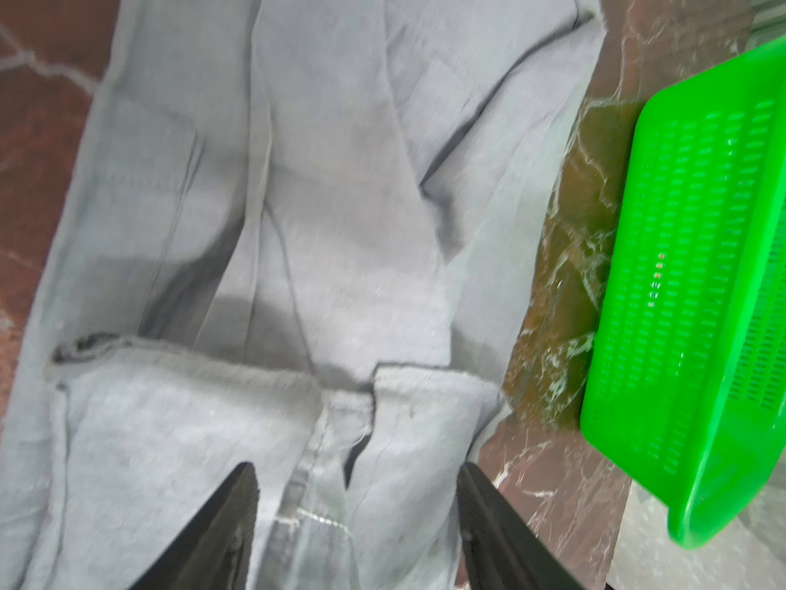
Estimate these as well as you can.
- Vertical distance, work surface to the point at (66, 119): 0.0 inches.
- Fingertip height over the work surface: 3.7 inches.
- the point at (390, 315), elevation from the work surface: 1.5 inches.
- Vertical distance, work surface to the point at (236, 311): 0.8 inches.
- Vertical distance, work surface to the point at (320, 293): 1.2 inches.
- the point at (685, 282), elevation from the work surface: 2.5 inches.
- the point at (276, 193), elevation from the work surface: 0.6 inches.
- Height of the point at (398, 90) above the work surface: 0.7 inches.
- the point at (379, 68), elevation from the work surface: 0.7 inches.
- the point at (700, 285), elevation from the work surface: 2.9 inches.
